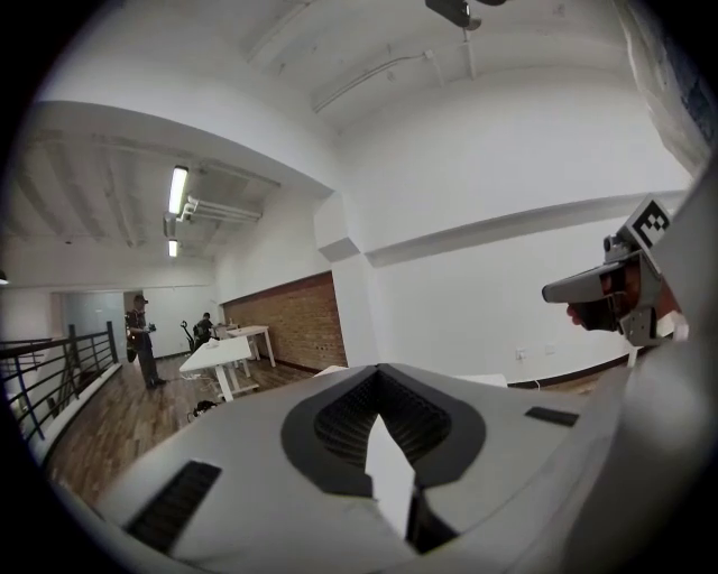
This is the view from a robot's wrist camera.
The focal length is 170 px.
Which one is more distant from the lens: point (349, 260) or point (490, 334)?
point (349, 260)

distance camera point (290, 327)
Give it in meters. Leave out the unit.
2.42

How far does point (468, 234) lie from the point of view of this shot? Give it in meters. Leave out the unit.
1.23

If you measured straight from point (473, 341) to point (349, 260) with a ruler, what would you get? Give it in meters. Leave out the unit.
1.33

